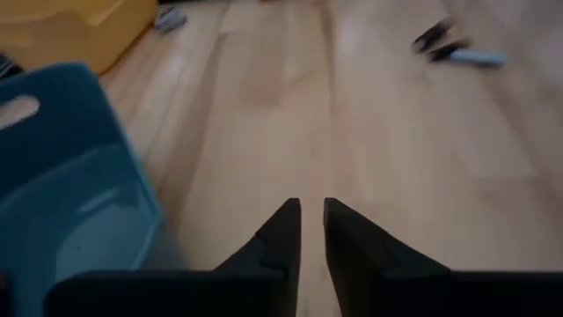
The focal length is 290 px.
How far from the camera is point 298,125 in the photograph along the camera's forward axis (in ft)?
0.81

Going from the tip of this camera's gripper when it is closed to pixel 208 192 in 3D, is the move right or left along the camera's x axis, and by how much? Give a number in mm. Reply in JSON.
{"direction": "left", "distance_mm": 67}

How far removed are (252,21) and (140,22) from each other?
15.3cm

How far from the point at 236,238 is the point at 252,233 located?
1.1cm

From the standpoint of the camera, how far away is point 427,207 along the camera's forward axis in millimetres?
185

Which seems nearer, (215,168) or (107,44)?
(215,168)

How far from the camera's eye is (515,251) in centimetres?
16.2

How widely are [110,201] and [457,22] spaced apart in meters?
0.39

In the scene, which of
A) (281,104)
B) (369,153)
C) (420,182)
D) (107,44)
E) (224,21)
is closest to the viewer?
(420,182)

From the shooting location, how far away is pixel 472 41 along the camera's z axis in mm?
289

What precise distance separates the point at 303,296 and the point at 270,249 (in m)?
0.11

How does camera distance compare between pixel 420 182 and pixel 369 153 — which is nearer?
pixel 420 182

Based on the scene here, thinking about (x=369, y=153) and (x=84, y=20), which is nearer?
(x=369, y=153)

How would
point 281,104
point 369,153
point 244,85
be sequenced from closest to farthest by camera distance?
1. point 369,153
2. point 281,104
3. point 244,85

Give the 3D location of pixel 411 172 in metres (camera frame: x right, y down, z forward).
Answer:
(0.092, 0.008, 0.204)

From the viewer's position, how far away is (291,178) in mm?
215

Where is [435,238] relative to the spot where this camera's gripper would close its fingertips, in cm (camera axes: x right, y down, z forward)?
(8.2, 2.8, 6.3)

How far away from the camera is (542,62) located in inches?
10.10

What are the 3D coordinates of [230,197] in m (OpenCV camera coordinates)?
(-0.040, 0.027, 0.211)

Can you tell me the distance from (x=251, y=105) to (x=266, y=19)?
6.71 inches

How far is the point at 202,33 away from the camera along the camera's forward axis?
379 millimetres

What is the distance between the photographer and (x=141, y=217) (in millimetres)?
211

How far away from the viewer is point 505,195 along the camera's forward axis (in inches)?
7.20

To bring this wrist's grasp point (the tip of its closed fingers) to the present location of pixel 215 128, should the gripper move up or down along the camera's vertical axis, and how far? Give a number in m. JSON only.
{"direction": "up", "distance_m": 0.049}

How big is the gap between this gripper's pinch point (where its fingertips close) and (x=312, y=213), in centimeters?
8.7

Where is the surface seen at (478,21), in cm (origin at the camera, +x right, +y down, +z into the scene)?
(21.5, -15.4, 31.1)

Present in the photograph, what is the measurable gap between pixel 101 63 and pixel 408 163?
1.143 feet
